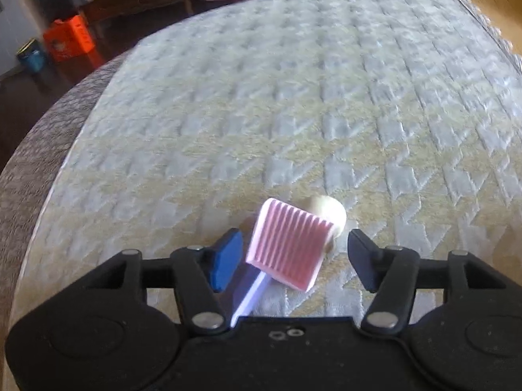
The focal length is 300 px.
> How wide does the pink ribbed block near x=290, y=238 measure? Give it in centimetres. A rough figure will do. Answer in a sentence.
In reality, the pink ribbed block near x=290, y=238 is 3 centimeters wide.
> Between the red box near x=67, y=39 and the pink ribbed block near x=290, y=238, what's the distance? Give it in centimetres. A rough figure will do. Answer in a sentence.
Measured point to point, the red box near x=67, y=39 and the pink ribbed block near x=290, y=238 are 241 centimeters apart.
